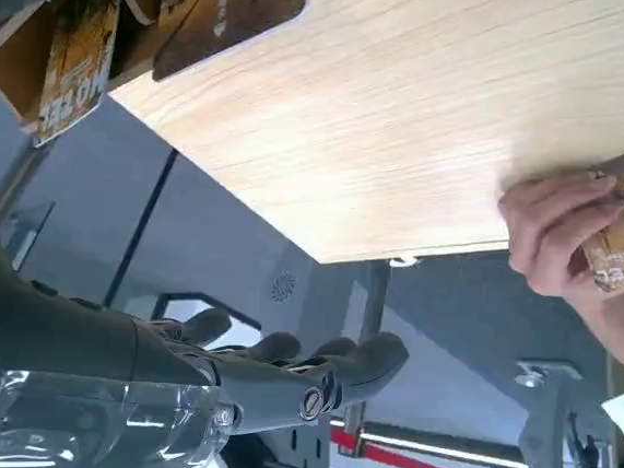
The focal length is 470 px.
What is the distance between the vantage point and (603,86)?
0.277 m

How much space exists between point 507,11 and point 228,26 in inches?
7.52

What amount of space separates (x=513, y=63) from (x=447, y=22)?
48mm

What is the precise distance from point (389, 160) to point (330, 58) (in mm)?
111

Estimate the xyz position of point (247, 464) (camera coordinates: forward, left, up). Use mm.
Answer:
(1056, 146, -517)

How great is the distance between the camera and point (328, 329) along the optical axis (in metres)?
1.372

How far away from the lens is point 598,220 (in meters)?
0.323

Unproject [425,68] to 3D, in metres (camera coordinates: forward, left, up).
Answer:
(0.289, -0.069, 0.101)

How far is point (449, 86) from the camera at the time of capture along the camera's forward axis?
29.9cm

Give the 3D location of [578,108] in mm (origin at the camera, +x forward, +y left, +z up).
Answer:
(295, -163, 77)

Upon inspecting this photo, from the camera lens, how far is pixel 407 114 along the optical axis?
33.0cm

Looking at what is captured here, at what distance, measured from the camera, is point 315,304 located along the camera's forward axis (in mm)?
1354

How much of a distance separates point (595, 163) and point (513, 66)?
113 mm

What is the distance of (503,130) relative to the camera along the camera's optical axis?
12.80 inches

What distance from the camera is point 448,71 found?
289mm

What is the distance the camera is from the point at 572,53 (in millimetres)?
260

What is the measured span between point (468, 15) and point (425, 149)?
120 millimetres
